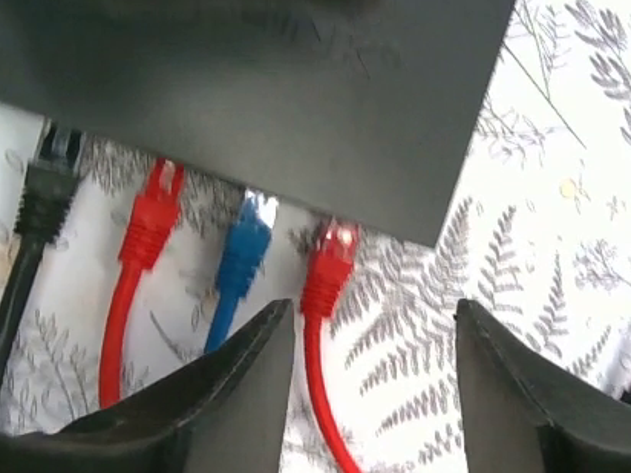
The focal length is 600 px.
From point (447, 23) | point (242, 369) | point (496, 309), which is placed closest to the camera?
point (242, 369)

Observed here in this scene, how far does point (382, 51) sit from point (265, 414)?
11.8 centimetres

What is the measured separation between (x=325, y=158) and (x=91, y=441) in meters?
0.127

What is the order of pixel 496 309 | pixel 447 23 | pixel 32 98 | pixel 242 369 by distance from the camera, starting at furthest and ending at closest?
pixel 496 309 > pixel 447 23 > pixel 32 98 > pixel 242 369

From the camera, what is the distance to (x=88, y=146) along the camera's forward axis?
0.191 meters

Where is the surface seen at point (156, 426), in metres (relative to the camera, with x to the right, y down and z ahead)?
(-0.019, 0.023, 0.076)

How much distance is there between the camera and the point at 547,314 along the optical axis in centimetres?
23.7

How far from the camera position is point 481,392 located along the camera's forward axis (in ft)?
0.350

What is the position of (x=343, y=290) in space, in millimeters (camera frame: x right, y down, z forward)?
(10, 19, 215)

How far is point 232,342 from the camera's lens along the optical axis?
0.116 meters

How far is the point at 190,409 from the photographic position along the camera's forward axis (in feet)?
0.272

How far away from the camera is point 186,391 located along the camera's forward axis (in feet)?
0.299

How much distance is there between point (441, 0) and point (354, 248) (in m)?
0.084

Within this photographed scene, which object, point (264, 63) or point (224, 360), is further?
point (264, 63)

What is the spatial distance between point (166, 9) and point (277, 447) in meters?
0.119

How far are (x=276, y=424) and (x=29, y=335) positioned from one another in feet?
0.336

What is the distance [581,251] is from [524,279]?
29 millimetres

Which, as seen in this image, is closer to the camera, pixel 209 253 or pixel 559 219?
pixel 209 253

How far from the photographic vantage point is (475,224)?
0.738 feet

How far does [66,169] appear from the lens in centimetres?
17.5

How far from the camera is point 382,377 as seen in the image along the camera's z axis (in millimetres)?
222

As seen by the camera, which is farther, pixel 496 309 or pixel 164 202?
pixel 496 309

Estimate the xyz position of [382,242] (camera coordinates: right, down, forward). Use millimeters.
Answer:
(24, 2, 217)
